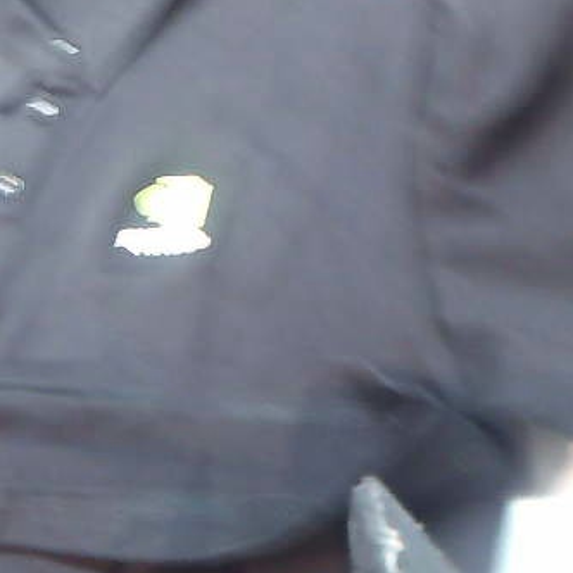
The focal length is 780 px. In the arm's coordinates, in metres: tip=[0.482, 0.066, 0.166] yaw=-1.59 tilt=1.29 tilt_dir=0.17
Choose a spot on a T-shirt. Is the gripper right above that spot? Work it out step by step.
T-shirt: at (88, 408)
Spot straight below the gripper: below the image
Gap right in the image ≈ -0.121 m
Gap up in the image ≈ 0.089 m
Image right, in the arm's axes = (cos(yaw), sin(yaw)) = (cos(-1.59), sin(-1.59)) = (-0.019, -1.000)
Image up, in the arm's axes = (-sin(yaw), cos(yaw)) = (1.000, -0.019)
Move = gap right × image right + gap up × image up = -0.121 × (-0.019, -1.000) + 0.089 × (1.000, -0.019) = (0.091, 0.119) m
New position = tip + move = (0.482, 0.066) + (0.091, 0.119) = (0.573, 0.185) m
Distance to move = √(0.091² + 0.119²) = 0.150 m
Lined up (within 0.02 m)? 0.150 ≥ 0.02, so no
